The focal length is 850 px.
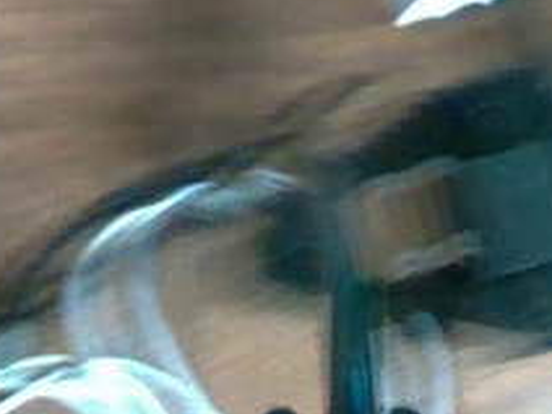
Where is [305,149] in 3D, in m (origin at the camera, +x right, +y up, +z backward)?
(0.014, 0.026, -0.386)

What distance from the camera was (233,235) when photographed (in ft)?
1.174

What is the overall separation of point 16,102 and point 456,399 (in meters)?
0.238

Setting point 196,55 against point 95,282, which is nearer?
point 95,282

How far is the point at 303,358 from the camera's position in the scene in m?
0.365

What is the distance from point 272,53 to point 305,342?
0.131 m

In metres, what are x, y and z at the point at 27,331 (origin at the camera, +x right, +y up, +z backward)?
(-0.086, -0.043, -0.308)

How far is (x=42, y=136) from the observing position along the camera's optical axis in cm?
32.4

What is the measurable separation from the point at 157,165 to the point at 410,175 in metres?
0.157

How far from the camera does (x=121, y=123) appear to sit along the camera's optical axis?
34.2cm

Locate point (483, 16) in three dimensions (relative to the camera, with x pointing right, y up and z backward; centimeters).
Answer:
(11.9, 10.9, -47.1)

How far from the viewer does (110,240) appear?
0.330 meters

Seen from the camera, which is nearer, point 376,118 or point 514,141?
point 514,141

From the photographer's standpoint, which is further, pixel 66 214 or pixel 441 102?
pixel 66 214

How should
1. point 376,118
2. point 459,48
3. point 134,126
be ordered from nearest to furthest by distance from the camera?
point 134,126 → point 376,118 → point 459,48

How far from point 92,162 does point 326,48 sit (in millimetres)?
133

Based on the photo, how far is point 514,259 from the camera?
7.50 inches

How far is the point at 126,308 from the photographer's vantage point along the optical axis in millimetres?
328

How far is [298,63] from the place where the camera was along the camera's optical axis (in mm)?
395

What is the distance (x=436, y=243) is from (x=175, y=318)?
0.507 feet

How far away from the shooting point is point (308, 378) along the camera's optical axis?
364 millimetres

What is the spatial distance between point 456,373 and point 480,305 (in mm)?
218

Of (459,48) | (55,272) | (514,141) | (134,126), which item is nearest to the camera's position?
(514,141)
